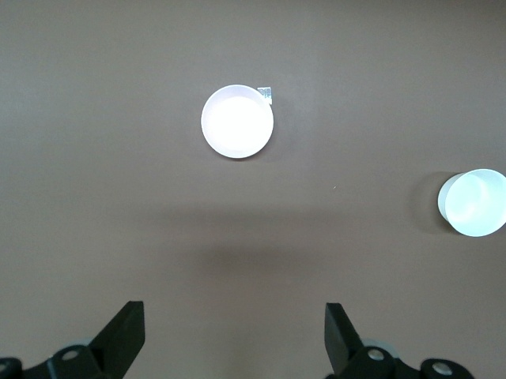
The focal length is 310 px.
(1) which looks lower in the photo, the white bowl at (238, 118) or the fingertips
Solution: In the photo, the fingertips appear lower than the white bowl at (238, 118).
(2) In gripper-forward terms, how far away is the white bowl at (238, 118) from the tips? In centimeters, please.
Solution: 39.0 cm from the fingertips.
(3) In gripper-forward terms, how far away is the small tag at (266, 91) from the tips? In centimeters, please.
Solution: 38.8 cm from the fingertips.
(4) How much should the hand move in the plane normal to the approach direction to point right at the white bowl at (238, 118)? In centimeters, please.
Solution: You'd move 2.0 cm left and 15.9 cm up.
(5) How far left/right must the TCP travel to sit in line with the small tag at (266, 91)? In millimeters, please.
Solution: 28 mm right, more or less.
